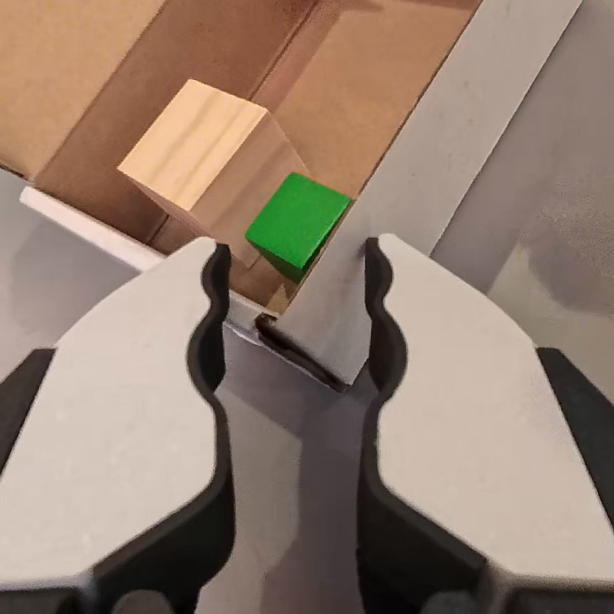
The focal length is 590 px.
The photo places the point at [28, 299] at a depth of twenty-four centimetres.
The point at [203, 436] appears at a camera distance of eight centimetres.
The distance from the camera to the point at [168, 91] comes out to twenty centimetres.
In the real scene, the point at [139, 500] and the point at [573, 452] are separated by five centimetres, point to point.
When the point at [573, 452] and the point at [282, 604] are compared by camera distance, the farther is the point at [282, 604].
